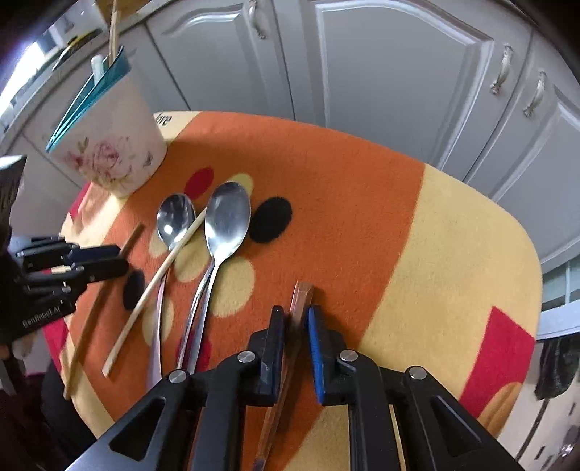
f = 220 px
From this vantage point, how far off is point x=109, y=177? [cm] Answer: Estimated at 15.5 centimeters.
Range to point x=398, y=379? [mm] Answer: I'd say 67 millimeters.
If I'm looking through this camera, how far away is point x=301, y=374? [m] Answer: 0.115 meters or so.
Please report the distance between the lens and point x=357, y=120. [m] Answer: Estimated at 0.414 meters.
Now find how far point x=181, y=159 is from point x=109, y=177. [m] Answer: About 0.080 meters, straight-line.
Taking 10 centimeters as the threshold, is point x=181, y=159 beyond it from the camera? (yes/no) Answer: yes
